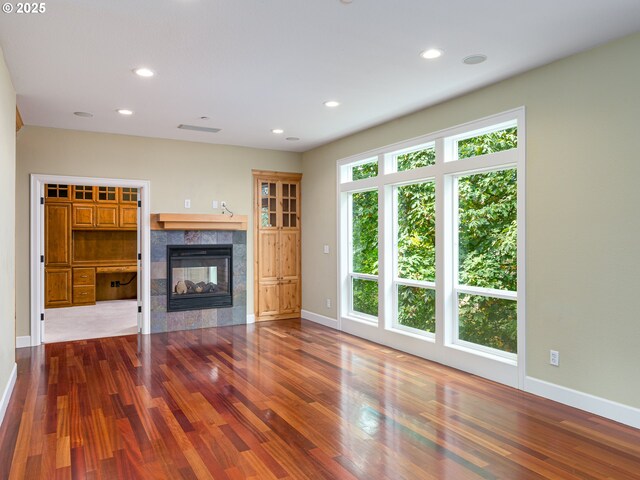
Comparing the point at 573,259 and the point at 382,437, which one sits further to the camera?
the point at 573,259

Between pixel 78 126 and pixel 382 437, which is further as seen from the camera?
pixel 78 126

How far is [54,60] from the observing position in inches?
139

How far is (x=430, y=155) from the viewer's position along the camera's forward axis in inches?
195

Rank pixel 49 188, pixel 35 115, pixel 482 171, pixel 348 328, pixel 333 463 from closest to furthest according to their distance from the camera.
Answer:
pixel 333 463, pixel 482 171, pixel 35 115, pixel 348 328, pixel 49 188

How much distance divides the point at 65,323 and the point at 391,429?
5.90m

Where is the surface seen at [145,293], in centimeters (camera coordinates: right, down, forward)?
(-240, 74, 626)

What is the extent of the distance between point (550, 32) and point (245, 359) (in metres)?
4.02

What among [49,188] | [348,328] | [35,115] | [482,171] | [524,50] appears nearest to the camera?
[524,50]

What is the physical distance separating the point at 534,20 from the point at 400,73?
117 centimetres

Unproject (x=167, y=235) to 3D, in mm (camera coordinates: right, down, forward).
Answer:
(-2143, -63, 6395)

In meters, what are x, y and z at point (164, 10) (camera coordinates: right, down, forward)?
(-0.95, -1.40, 2.77)

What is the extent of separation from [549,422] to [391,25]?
2.92 metres

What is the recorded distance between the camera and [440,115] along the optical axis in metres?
4.71

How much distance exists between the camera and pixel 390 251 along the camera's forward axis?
5539mm

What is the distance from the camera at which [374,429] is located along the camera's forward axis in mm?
3072

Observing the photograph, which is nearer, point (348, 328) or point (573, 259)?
point (573, 259)

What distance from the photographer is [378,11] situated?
2.79 metres

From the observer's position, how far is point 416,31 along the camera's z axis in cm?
307

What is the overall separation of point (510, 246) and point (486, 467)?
2092 millimetres

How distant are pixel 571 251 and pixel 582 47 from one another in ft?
4.95

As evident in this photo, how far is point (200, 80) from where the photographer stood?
4012 millimetres

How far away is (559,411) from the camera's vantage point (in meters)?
3.39
